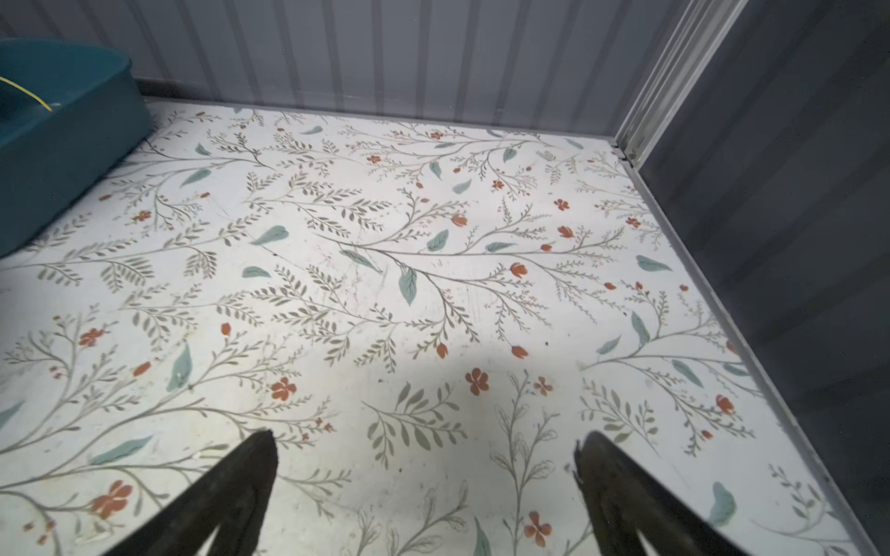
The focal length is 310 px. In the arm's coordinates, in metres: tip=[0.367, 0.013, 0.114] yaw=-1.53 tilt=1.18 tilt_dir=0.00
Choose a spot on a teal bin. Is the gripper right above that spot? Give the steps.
Teal bin: pixel (60, 147)
Where the gripper would land: (407, 498)
Error right in the picture ≈ -0.293 m
Error up in the picture ≈ 0.218 m
Picture right, in the arm's axes = (cos(yaw), sin(yaw)) = (cos(-1.53), sin(-1.53)) = (0.041, -0.999)
Picture up, in the arm's axes = (-sin(yaw), cos(yaw)) = (0.999, 0.041)
Move = error right × picture right + error up × picture up = -0.293 × (0.041, -0.999) + 0.218 × (0.999, 0.041) = (0.206, 0.302) m
Goal = tip + move = (0.367, 0.013) + (0.206, 0.302) = (0.573, 0.315) m
Length of the move = √(0.206² + 0.302²) = 0.366 m
Lined up (within 0.02 m)? 0.366 ≥ 0.02, so no
